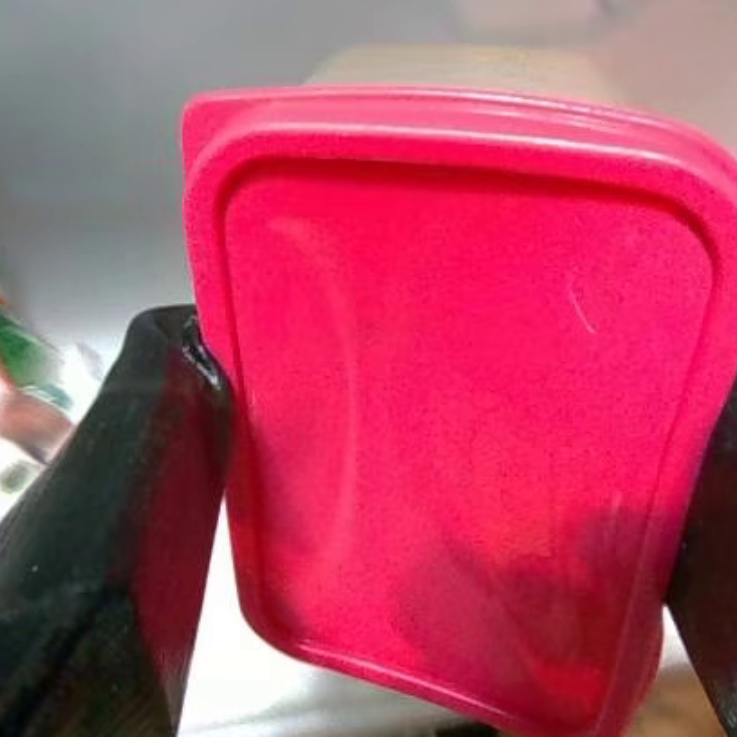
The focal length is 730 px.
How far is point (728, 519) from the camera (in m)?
0.069
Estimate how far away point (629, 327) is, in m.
0.069
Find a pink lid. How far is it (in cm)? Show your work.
Pixel: (477, 302)
Endpoints: (236, 389), (711, 429)
Size in pixels = sqrt((711 - 236)**2 + (429 - 389)**2) = 477 px
Physical size ~ 5.1 cm
Depth = focal length * physical size / size in pixels = 730 * 5.1 / 477 = 7.8 cm
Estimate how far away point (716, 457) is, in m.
0.071
